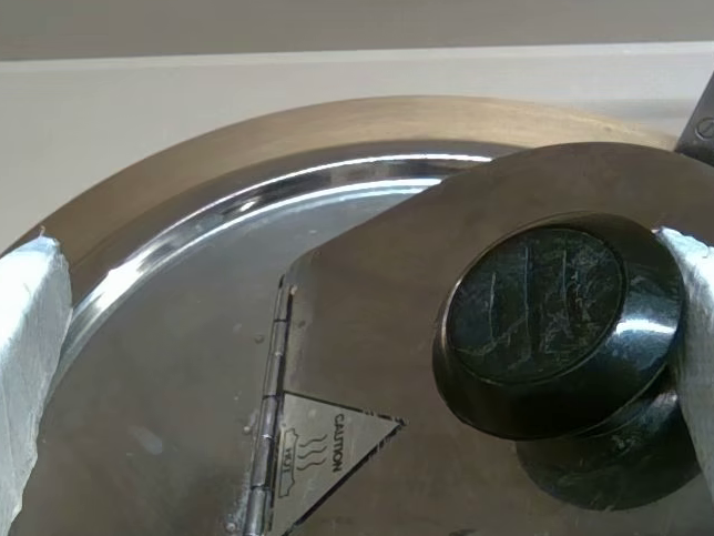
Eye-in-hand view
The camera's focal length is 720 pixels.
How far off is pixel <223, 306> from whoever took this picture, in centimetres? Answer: 18.5 cm
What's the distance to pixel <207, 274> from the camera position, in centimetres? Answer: 19.3 cm
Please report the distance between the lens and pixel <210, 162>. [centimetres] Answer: 21.9 cm
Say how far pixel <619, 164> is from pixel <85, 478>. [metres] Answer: 0.132 m
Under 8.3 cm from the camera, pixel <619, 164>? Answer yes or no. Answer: no
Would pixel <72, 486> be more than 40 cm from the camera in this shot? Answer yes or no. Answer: no
